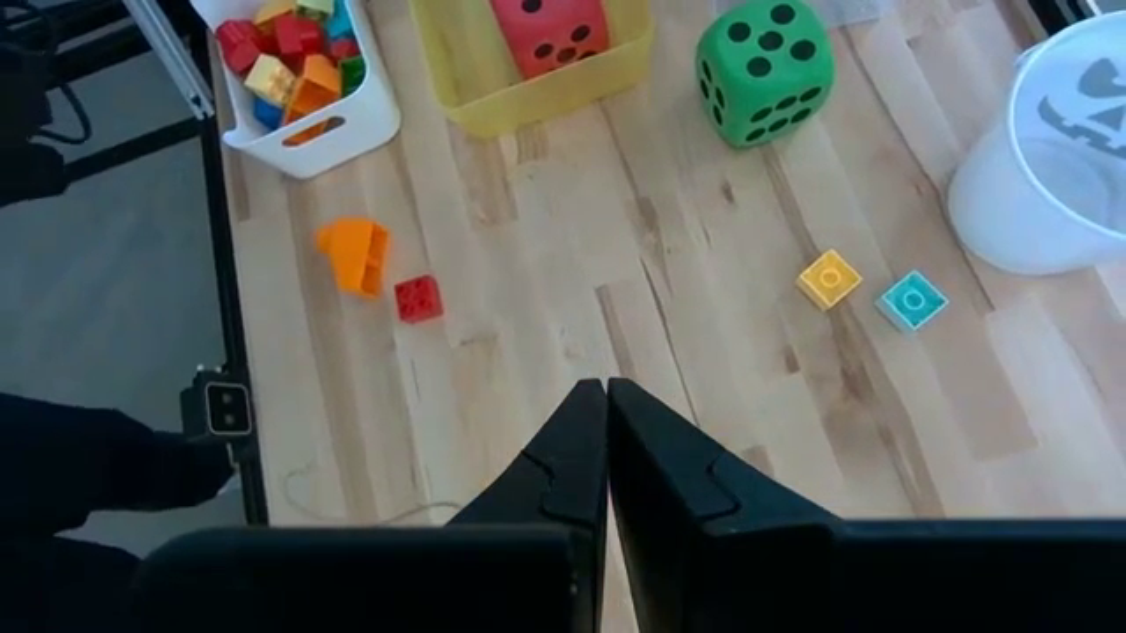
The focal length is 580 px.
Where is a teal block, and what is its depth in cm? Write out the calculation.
Location: (912, 301)
Opposite edges: (892, 322), (931, 284)
Span in the image = √((931 − 892)² + (322 − 284)²) = 54 px
Physical span ≈ 3.9 cm
Depth = focal length × physical span / span in the image = 580 × 3.9 / 54 = 41.9 cm
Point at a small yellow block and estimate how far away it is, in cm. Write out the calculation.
Location: (831, 278)
Opposite edges: (813, 265), (844, 296)
Span in the image = √((844 − 813)² + (296 − 265)²) = 44 px
Physical span ≈ 3.2 cm
Depth = focal length × physical span / span in the image = 580 × 3.2 / 44 = 42.2 cm
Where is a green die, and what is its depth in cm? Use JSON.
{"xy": [764, 53], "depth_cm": 40.6}
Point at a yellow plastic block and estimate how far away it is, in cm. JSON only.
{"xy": [271, 80], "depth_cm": 50.2}
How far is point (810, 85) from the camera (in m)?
0.41
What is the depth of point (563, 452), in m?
0.07
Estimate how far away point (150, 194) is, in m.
1.63
